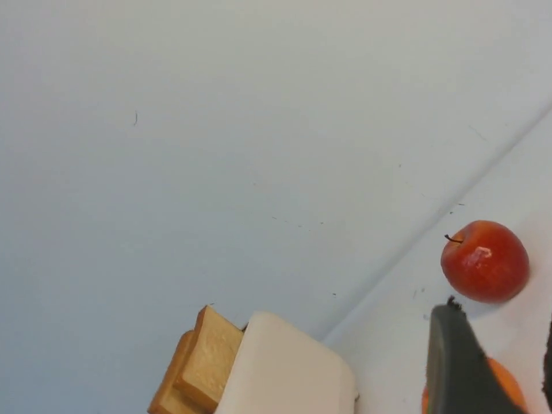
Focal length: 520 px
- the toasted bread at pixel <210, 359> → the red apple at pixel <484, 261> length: 29.4cm.
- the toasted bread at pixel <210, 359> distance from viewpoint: 54.7cm.
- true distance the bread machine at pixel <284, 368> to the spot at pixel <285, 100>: 38.0cm.
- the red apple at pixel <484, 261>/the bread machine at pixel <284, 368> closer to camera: The red apple.
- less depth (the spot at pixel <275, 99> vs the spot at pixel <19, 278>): The spot at pixel <275, 99>.
